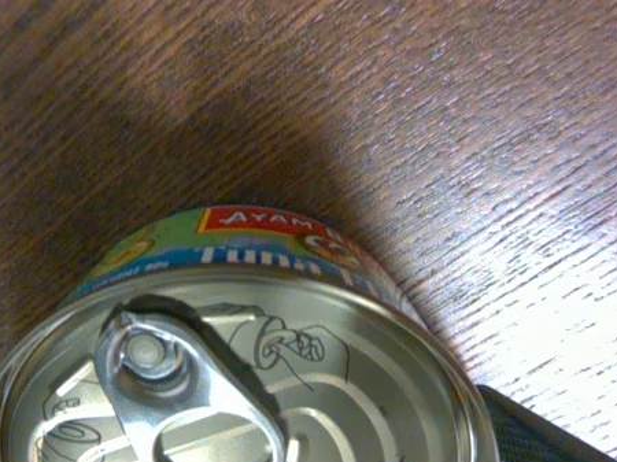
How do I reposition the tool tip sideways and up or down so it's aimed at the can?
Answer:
0.1 inches to the left; 1.0 inches up
